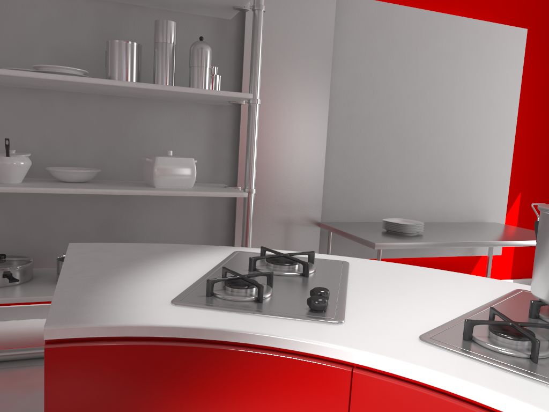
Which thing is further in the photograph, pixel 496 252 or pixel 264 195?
pixel 496 252

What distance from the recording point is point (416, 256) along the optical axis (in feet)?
11.9

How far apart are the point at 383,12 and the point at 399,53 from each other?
30cm

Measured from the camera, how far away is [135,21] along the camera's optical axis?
8.98 feet

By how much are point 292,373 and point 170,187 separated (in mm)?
1918

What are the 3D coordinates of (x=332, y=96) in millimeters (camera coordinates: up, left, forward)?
(742, -394, 3218)

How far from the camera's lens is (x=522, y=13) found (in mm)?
4042

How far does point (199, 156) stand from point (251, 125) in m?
0.45

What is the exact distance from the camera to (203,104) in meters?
2.93

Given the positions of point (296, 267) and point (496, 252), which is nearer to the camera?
point (296, 267)

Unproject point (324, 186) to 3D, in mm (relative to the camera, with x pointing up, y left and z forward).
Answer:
(135, -343, 3284)

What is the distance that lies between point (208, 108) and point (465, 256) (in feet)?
7.66

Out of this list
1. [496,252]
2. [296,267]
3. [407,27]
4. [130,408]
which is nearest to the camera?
[130,408]

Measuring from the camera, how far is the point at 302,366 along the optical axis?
71cm

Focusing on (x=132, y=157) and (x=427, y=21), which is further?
(x=427, y=21)

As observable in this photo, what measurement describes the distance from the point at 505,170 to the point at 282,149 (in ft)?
6.41

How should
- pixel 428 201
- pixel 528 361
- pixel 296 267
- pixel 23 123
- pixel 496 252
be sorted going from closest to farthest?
pixel 528 361 < pixel 296 267 < pixel 23 123 < pixel 428 201 < pixel 496 252

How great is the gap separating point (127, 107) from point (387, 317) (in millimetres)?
2355

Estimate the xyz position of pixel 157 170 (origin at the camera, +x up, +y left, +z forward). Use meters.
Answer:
(0.18, 0.60, 2.45)

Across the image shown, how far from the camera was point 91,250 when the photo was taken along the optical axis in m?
1.19

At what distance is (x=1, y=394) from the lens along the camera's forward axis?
2126 millimetres

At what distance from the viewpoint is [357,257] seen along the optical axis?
3.45 m

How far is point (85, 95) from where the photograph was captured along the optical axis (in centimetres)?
270
